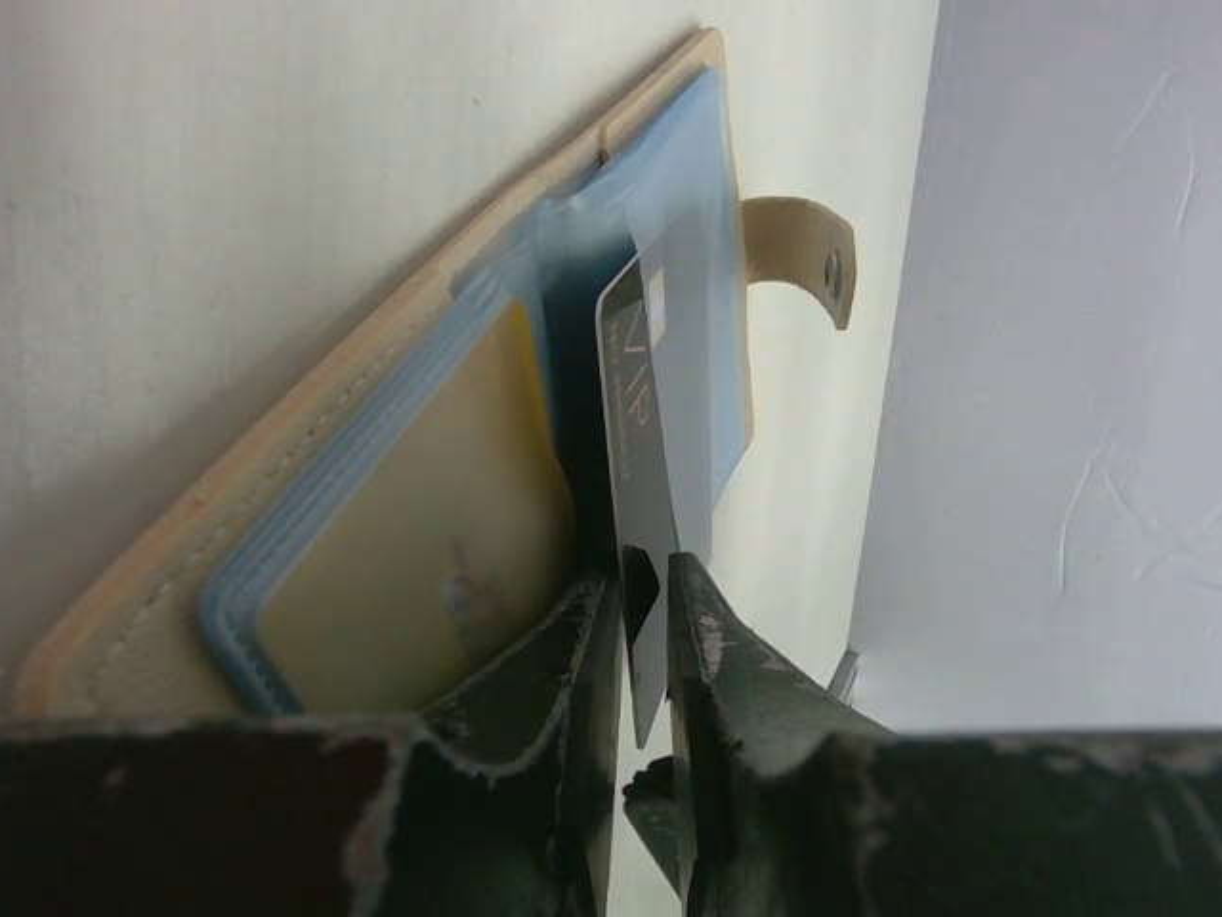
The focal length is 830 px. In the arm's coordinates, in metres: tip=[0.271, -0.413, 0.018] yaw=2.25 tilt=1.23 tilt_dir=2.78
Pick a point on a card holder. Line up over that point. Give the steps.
Card holder: pixel (117, 663)
Where the gripper would land: (588, 553)
Error right in the picture ≈ -0.087 m
Error up in the picture ≈ 0.034 m, after correcting for the viewing angle (in raw pixels, the point is below the landing spot)
Picture right, in the arm's axes = (cos(yaw), sin(yaw)) = (cos(2.25), sin(2.25)) = (-0.628, 0.778)
Picture up, in the arm's axes = (-sin(yaw), cos(yaw)) = (-0.778, -0.628)
Move = error right × picture right + error up × picture up = -0.087 × (-0.628, 0.778) + 0.034 × (-0.778, -0.628) = (0.028, -0.089) m
Goal = tip + move = (0.271, -0.413) + (0.028, -0.089) = (0.299, -0.502) m
Length of the move = √(0.028² + (-0.089)²) = 0.093 m
Lined up before moving (within 0.02 m)? 0.093 ≥ 0.02, so no
